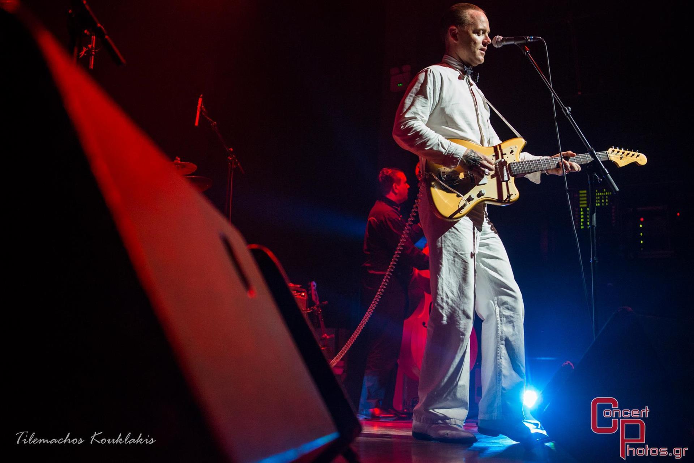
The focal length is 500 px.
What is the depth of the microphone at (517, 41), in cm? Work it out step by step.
Opposite edges: (491, 40), (542, 40)
Real size across the view ≈ 29.9 cm
Size in pixels = 542 - 491 = 51 px
Depth = focal length · real size / size in pixels = 500 · 29.9 / 51 = 293.1 cm
